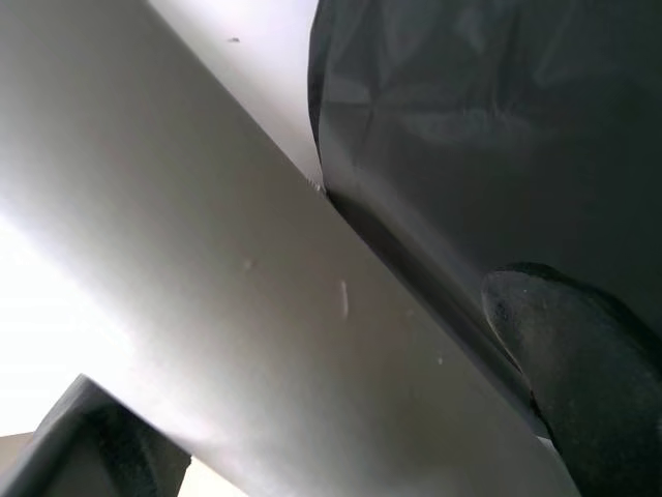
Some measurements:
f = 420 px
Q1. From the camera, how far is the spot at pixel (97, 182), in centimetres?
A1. The spot at pixel (97, 182) sits about 6.5 centimetres away.

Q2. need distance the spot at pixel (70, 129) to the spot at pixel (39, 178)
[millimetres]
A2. That's roughly 9 millimetres.

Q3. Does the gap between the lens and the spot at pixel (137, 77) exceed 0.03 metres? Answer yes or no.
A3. yes

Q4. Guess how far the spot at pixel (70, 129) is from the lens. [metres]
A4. Somewhere near 0.066 metres.

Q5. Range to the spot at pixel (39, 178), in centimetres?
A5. Somewhere near 6.5 centimetres.

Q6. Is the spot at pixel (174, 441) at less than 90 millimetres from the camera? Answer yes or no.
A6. yes

